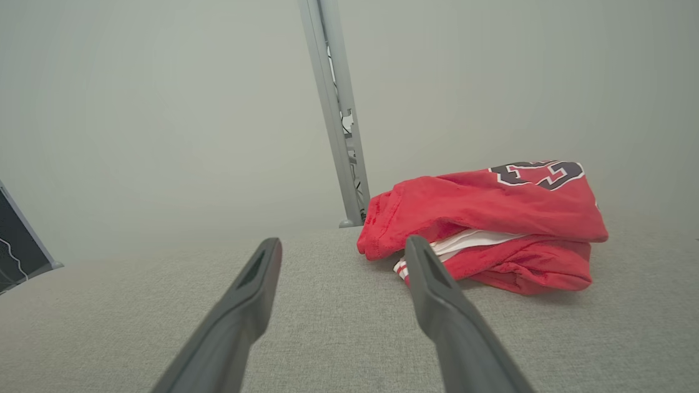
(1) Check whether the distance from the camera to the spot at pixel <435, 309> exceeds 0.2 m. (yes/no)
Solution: No
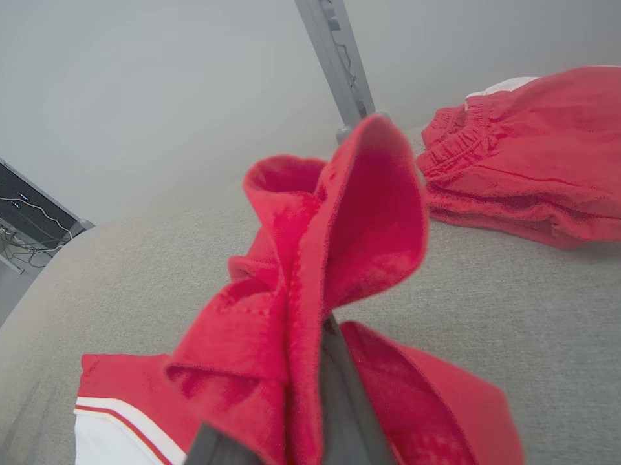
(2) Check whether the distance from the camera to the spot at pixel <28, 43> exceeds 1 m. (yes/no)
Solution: No
